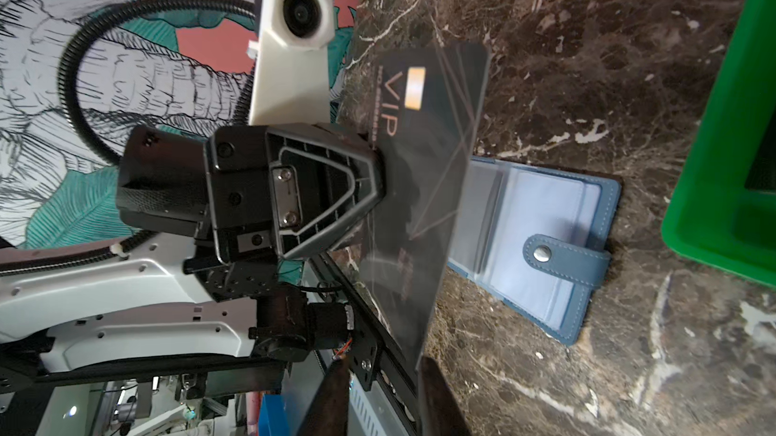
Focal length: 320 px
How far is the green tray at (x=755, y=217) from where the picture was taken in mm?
It's 145 mm away.

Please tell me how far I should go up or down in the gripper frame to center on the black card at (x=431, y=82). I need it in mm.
Around 74 mm up, I think.

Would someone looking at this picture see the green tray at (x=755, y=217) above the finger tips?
Yes.

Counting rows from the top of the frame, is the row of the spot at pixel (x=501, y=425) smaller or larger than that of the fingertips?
The row number is larger for the spot at pixel (x=501, y=425).

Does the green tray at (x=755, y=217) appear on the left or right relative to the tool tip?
Hmm, right.

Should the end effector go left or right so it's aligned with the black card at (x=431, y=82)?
I'm going with right.

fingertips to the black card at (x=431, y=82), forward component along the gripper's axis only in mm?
Close to 30 mm.

